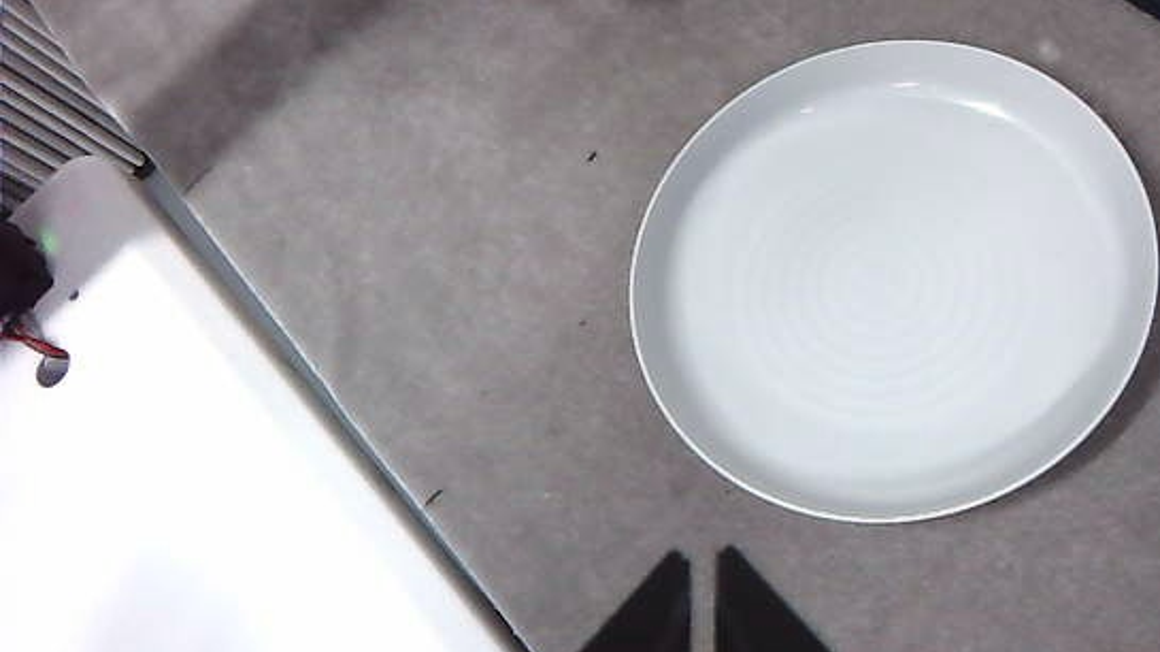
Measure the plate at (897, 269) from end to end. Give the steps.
True size ~ 18.4 cm
Opposite edges: (631, 281), (1156, 281)
Size in the image = 1156 - 631 = 525 px
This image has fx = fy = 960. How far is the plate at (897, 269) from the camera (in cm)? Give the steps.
Depth = focal length * true size / size in the image = 960 * 18.4 / 525 = 33.6 cm
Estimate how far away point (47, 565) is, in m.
0.430
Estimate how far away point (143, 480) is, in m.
0.429
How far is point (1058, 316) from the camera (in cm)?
33.1
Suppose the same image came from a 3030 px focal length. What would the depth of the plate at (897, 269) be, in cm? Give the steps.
Depth = focal length * true size / size in the image = 3030 * 18.4 / 525 = 106.2 cm
